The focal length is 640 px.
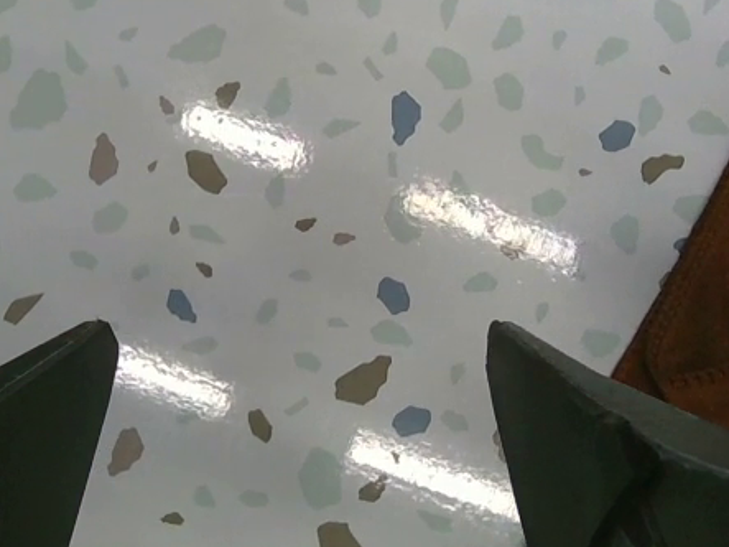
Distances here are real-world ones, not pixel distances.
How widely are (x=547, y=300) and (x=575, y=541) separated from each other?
0.570ft

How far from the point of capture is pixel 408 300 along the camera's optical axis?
0.869ft

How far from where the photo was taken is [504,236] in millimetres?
266

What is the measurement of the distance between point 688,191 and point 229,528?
0.234m

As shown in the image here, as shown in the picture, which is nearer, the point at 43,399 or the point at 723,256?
the point at 43,399

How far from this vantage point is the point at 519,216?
266mm

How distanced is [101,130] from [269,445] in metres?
0.146

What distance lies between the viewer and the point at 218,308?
0.261 m

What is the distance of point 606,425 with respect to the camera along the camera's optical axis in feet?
0.297

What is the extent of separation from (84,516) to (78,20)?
204mm

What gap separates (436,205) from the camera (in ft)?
0.868

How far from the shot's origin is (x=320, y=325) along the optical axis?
0.263 metres

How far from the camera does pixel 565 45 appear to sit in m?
0.266

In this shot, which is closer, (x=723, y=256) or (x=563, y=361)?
(x=563, y=361)

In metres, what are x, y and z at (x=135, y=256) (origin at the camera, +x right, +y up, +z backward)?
(-0.094, 0.007, -0.259)

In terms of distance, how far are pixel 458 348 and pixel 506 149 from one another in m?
0.084

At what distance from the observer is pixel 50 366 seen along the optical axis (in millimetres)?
113

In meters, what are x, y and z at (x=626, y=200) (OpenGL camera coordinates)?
(0.108, 0.031, -0.269)

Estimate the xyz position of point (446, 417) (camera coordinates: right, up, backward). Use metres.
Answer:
(0.033, -0.058, -0.267)

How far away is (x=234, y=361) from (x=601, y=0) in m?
0.214

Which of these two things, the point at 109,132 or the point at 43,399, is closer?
the point at 43,399
